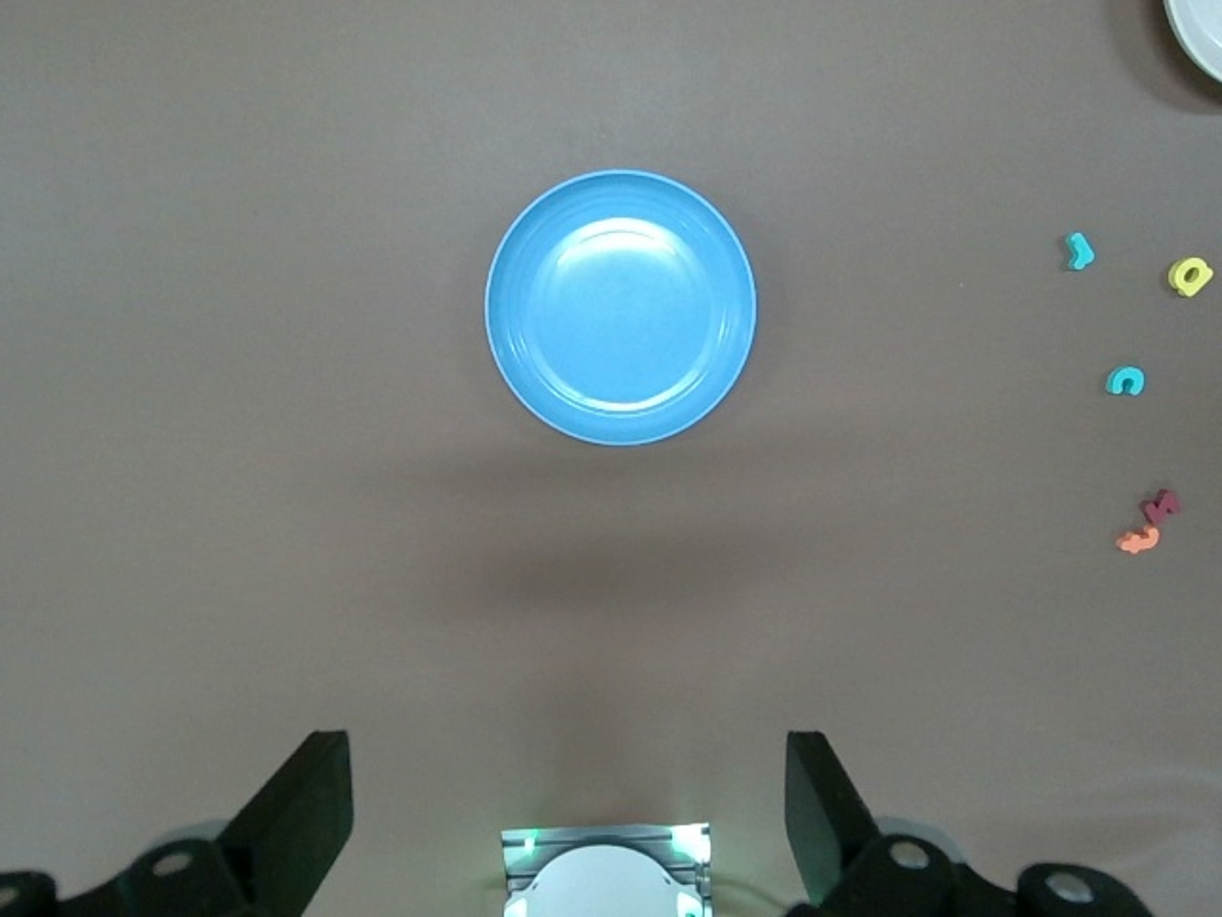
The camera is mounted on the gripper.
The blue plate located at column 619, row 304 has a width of 0.197m.
